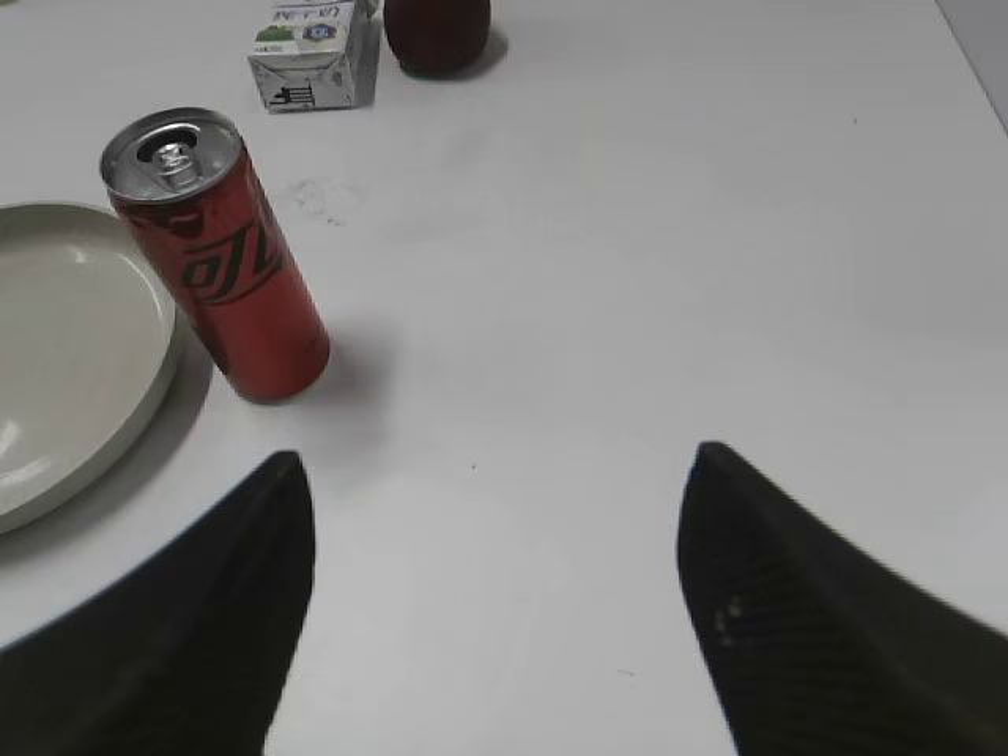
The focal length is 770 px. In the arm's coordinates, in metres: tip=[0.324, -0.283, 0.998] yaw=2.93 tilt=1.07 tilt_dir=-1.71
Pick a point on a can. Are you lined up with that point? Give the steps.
Can: at (221, 260)
Spot straight below the gripper: (558, 753)
Offset right in the image ≈ -0.122 m
Offset up in the image ≈ 0.165 m
Image right, in the arm's axes = (cos(yaw), sin(yaw)) = (cos(2.93), sin(2.93)) = (-0.978, 0.210)
Image up, in the arm's axes = (-sin(yaw), cos(yaw)) = (-0.210, -0.978)
Move = offset right × image right + offset up × image up = -0.122 × (-0.978, 0.210) + 0.165 × (-0.210, -0.978) = (0.085, -0.187) m
Target = tip + move = (0.324, -0.283) + (0.085, -0.187) = (0.409, -0.470) m
Length of the move = √(0.085² + (-0.187)²) = 0.205 m
Lined up (within 0.02 m)? 0.205 ≥ 0.02, so no
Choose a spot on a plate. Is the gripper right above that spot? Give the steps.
Plate: at (151, 325)
Spot straight below the gripper: (558, 753)
Offset right in the image ≈ -0.204 m
Offset up in the image ≈ 0.209 m
Image right, in the arm's axes = (cos(yaw), sin(yaw)) = (cos(2.93), sin(2.93)) = (-0.978, 0.210)
Image up, in the arm's axes = (-sin(yaw), cos(yaw)) = (-0.210, -0.978)
Move = offset right × image right + offset up × image up = -0.204 × (-0.978, 0.210) + 0.209 × (-0.210, -0.978) = (0.156, -0.247) m
Target = tip + move = (0.324, -0.283) + (0.156, -0.247) = (0.480, -0.530) m
Length of the move = √(0.156² + (-0.247)²) = 0.292 m
Lined up (within 0.02 m)? 0.292 ≥ 0.02, so no
